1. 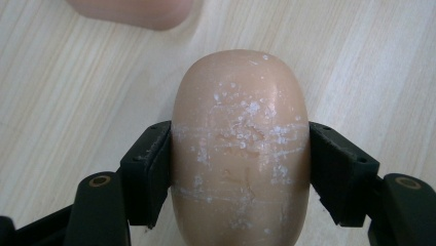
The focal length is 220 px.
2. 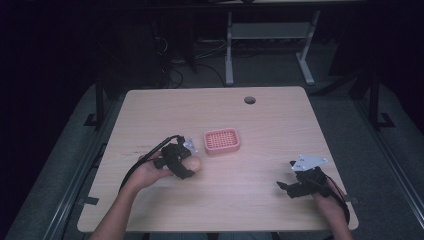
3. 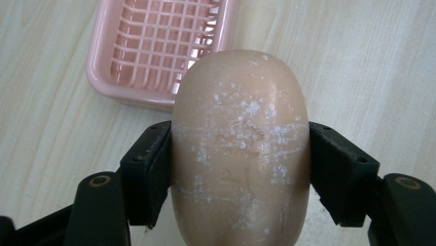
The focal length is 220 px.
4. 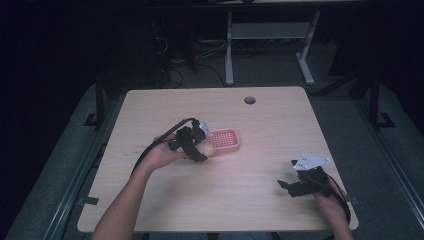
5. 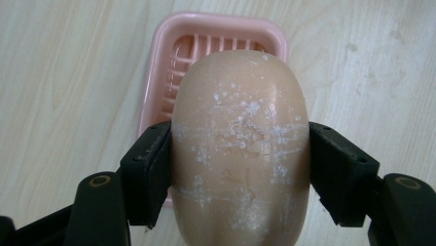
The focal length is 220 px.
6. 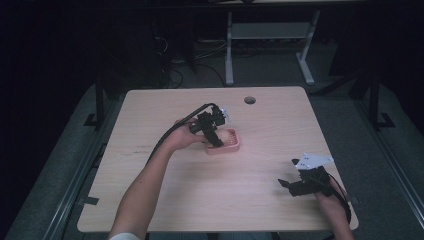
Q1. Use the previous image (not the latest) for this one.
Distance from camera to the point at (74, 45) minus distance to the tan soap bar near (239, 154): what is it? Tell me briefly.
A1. About 0.104 metres further away.

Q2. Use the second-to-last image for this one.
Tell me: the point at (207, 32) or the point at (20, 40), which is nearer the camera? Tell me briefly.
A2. The point at (207, 32) is closer.

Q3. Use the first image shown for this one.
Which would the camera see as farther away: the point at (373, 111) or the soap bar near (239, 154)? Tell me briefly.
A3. I'd go with the point at (373, 111).

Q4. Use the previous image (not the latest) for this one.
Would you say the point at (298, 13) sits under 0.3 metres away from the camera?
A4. Yes

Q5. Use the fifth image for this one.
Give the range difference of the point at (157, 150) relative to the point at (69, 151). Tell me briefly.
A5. About -0.098 metres.

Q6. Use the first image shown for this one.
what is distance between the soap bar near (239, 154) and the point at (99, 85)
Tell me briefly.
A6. Best guess: 0.117 metres.

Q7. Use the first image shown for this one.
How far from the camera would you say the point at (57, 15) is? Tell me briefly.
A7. Around 0.152 metres.

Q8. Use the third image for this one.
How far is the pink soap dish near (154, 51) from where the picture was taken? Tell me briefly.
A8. About 0.157 metres from the camera.

